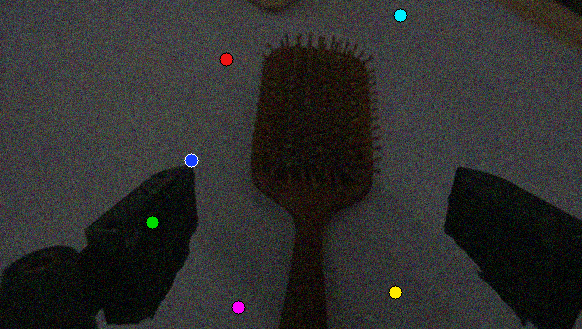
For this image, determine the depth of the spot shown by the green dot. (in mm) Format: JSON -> {"answer_mm": 67}
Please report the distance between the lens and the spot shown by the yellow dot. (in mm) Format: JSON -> {"answer_mm": 182}
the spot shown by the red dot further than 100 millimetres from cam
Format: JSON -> {"answer": true}
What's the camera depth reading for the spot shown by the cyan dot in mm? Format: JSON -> {"answer_mm": 285}
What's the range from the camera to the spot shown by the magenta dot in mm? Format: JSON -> {"answer_mm": 171}
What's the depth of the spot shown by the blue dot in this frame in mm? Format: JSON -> {"answer_mm": 204}
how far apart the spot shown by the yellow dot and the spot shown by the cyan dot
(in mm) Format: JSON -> {"answer_mm": 248}
